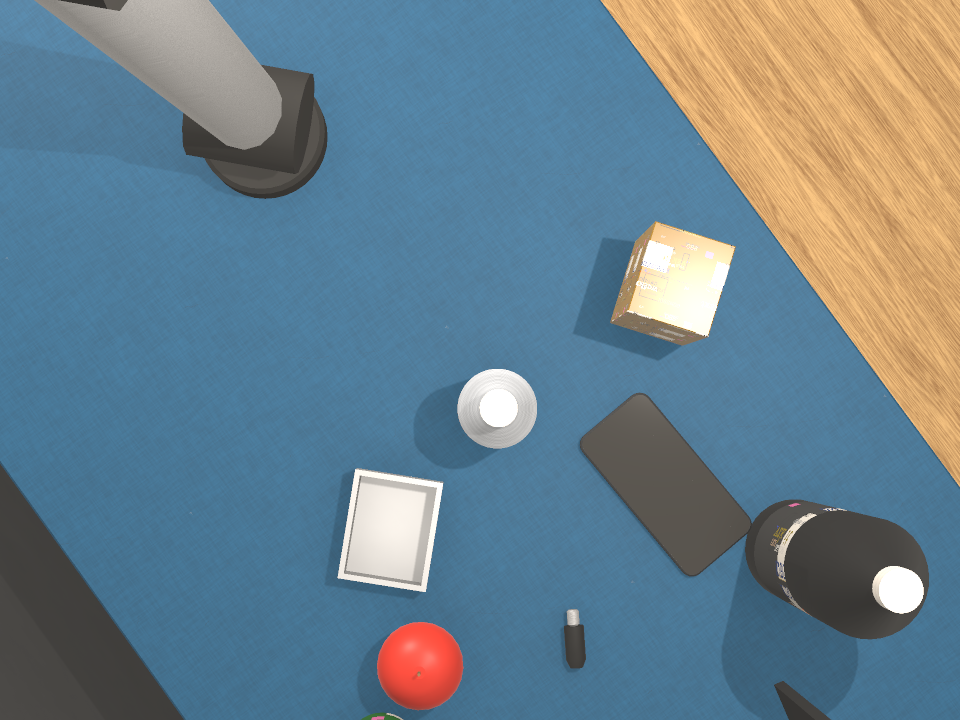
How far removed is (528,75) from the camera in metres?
1.30

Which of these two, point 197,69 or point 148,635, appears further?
point 148,635

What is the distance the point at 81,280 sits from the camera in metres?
1.29

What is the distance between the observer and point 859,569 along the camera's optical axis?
1011mm

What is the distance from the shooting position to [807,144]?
2.22 meters

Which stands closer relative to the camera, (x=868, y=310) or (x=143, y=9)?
(x=143, y=9)

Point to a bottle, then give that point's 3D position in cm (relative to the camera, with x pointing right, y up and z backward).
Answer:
(497, 408), at (1.4, -3.8, -115.0)

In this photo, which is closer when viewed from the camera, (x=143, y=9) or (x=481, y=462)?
(x=143, y=9)

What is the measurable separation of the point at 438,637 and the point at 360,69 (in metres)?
0.50

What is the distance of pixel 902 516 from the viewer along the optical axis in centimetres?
128.9

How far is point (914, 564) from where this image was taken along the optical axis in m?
1.02

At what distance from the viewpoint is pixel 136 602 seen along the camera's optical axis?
4.190 ft

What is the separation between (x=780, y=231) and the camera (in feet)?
7.26

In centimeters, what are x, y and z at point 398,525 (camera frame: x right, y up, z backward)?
(-7.1, -14.5, -128.0)

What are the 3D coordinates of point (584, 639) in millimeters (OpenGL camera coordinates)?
(91, -243, -1270)

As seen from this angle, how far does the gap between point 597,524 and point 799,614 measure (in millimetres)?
194

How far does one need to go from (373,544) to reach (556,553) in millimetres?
161

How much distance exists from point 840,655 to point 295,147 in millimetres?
642
